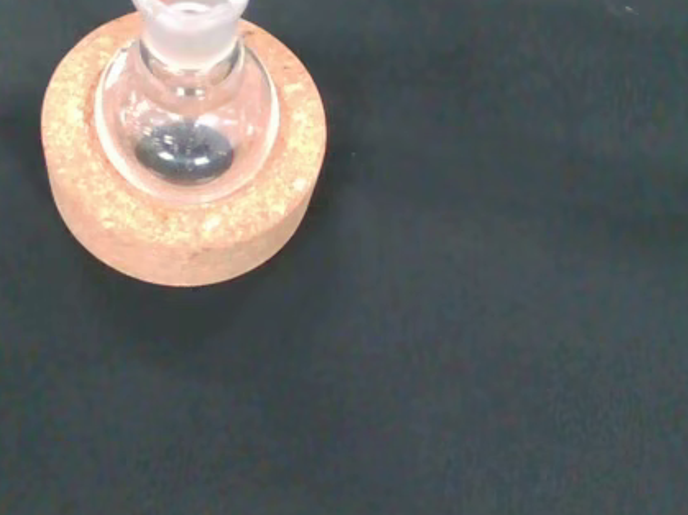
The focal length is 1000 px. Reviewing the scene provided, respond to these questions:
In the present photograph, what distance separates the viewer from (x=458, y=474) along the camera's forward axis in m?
0.284

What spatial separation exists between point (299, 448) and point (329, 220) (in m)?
0.070

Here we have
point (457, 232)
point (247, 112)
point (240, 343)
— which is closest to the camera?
point (247, 112)

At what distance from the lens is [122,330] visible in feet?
0.927

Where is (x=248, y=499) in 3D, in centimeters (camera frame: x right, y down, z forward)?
(-2.5, 6.4, 27.1)

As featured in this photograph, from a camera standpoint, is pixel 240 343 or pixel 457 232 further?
pixel 457 232

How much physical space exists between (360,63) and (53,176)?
11.3cm

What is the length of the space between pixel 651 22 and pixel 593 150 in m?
0.062

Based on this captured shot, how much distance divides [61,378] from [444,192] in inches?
5.05

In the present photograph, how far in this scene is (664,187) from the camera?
33.4 cm

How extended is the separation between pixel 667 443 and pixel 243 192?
0.144 metres

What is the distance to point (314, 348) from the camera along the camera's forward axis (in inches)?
11.44

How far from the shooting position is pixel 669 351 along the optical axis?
1.020ft

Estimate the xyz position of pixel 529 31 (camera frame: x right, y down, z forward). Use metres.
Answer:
(0.065, -0.079, 0.349)

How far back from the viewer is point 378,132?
1.058 ft

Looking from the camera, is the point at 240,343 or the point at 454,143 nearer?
the point at 240,343

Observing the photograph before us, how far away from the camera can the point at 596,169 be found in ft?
1.088

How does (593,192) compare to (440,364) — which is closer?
(440,364)

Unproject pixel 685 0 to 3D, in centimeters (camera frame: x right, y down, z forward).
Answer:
(12.5, -9.5, 36.7)

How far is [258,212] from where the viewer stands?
0.272 metres

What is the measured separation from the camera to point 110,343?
0.281 metres

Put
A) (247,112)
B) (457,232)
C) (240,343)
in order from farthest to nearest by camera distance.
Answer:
(457,232), (240,343), (247,112)

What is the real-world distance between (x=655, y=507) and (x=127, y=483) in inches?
5.81
